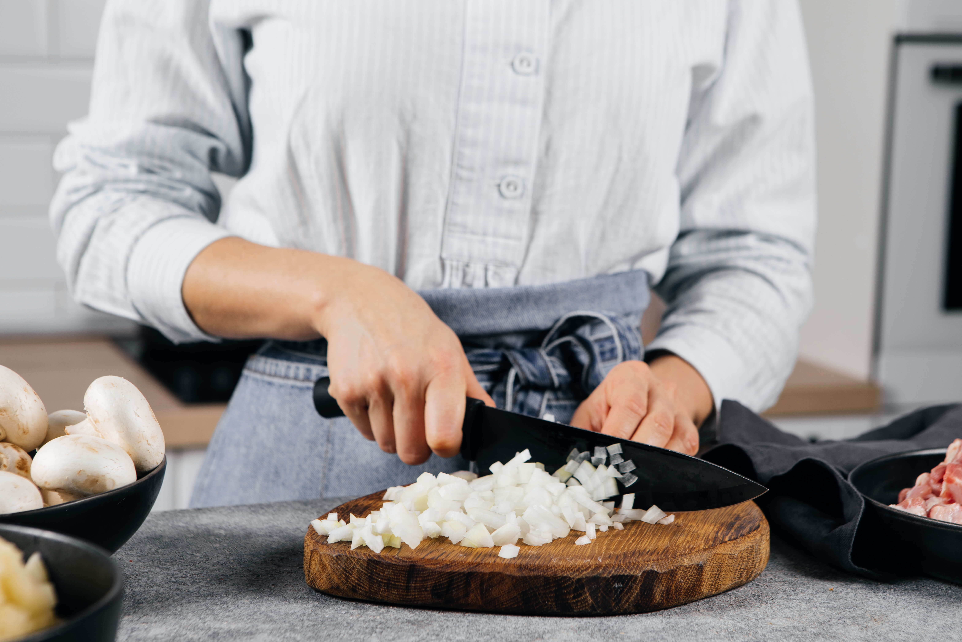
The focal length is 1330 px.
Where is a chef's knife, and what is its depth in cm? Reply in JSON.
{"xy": [560, 439], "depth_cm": 92.1}
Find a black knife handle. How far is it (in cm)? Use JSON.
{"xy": [335, 411], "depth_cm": 98.9}
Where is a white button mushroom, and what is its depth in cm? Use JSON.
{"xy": [82, 465], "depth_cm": 73.6}
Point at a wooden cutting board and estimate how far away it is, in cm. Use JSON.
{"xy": [550, 568], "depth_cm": 80.0}
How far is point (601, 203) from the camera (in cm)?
112.0
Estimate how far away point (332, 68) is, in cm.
104.8
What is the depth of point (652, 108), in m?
1.106
